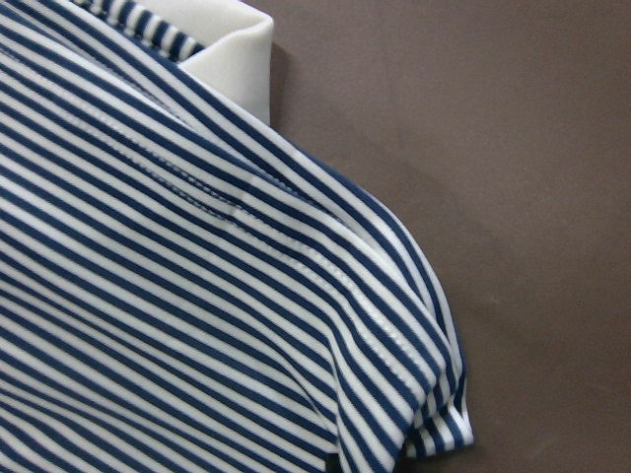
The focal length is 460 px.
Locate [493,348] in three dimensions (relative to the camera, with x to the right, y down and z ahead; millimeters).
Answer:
(62, 40, 161)

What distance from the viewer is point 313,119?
0.530ft

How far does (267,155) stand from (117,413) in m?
0.101

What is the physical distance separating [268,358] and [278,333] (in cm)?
1.0

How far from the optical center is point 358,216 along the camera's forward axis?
0.497 feet

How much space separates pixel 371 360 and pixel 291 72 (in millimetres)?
102

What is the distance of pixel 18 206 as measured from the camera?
0.489 ft

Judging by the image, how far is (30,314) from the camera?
0.509ft

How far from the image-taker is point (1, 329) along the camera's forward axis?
0.503 feet

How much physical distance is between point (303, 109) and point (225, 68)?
3.0cm

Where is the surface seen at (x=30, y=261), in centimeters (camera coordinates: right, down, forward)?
(-9.4, 0.9, 15.0)

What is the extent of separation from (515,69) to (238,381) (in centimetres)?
14.5

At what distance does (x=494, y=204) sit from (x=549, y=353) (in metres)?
0.056

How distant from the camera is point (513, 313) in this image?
16.1cm

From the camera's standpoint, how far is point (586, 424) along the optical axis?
0.526ft

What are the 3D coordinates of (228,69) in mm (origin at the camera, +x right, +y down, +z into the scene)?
(-29, -55, 151)

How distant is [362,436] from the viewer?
13.8 cm

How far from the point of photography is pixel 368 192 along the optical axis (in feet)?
0.529
